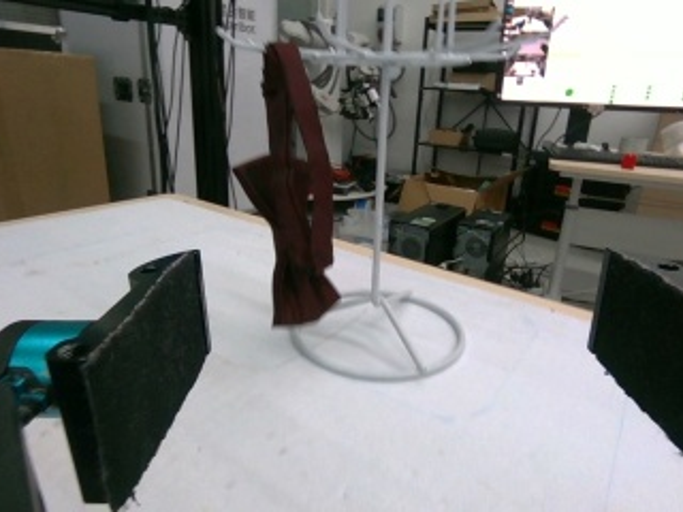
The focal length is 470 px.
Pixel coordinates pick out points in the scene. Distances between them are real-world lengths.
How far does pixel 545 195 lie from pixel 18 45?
280.4 cm

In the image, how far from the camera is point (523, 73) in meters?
1.622

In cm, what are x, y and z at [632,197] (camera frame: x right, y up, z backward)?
(147.0, 29.6, -229.9)

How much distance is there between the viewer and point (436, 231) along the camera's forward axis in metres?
1.754

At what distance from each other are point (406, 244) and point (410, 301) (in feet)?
4.466

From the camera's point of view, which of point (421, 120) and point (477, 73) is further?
point (421, 120)

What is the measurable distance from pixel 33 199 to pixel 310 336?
1879 mm

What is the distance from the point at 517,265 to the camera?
2.363m

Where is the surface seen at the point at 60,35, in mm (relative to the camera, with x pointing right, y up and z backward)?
(-1241, 979, -2059)

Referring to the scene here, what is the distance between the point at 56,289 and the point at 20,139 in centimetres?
166.8

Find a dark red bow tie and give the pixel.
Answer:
(293,201)

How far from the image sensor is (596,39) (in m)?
1.497

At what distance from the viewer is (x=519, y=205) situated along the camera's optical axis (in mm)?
2931

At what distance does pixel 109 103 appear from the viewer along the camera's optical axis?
232.8 cm

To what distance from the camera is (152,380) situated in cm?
7.6

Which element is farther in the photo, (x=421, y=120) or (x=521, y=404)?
(x=421, y=120)

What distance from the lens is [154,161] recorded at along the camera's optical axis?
2.280m

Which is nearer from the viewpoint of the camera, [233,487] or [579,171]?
[233,487]
